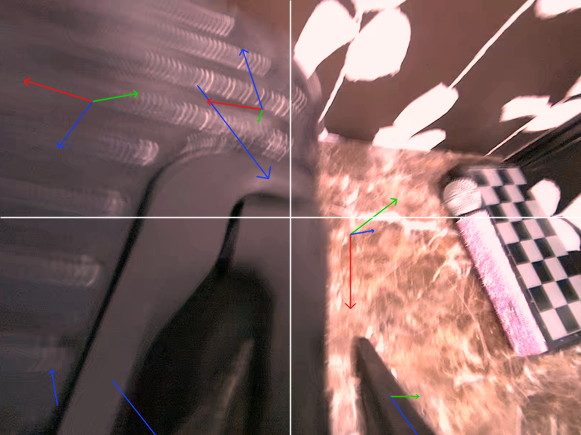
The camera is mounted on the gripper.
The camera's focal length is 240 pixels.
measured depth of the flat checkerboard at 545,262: 37 centimetres
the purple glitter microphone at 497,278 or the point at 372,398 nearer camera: the point at 372,398
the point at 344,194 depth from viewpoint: 37 centimetres
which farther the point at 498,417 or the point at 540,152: the point at 540,152
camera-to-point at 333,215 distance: 35 centimetres
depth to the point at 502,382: 31 centimetres
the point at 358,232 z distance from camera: 35 centimetres
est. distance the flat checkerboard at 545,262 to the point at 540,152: 23 centimetres
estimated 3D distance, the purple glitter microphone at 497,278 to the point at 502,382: 13 centimetres
